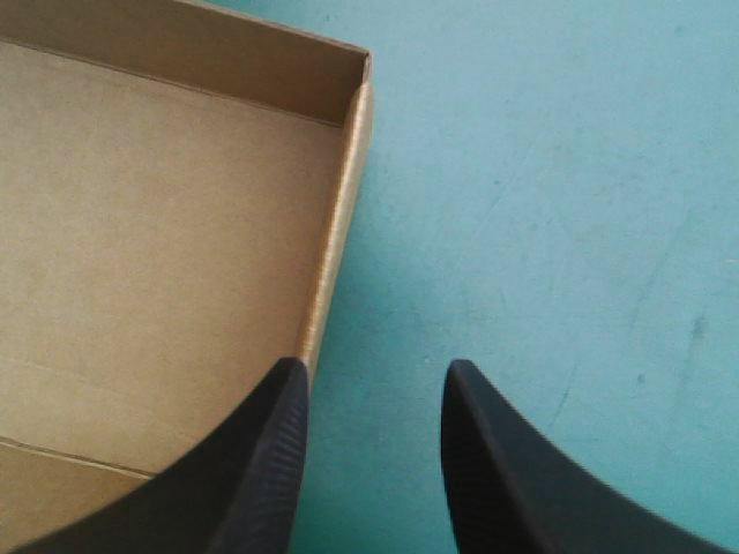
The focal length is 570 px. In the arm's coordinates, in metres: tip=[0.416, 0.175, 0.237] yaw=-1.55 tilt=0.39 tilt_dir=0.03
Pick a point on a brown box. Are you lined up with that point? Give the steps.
Brown box: pixel (183, 139)
Where the gripper would land: (370, 327)
Error right in the image: about -0.089 m
Error up in the image: about 0.088 m
Image right, in the arm's axes = (cos(yaw), sin(yaw)) = (cos(-1.55), sin(-1.55)) = (0.021, -1.000)
Image up, in the arm's axes = (-sin(yaw), cos(yaw)) = (1.000, 0.021)
Move = error right * image right + error up * image up = -0.089 * (0.021, -1.000) + 0.088 * (1.000, 0.021) = (0.086, 0.091) m
New position = tip + move = (0.416, 0.175) + (0.086, 0.091) = (0.502, 0.266) m
Length of the move = sqrt(0.086^2 + 0.091^2) = 0.125 m
Lined up (within 0.02 m)? 0.125 >= 0.02, so no
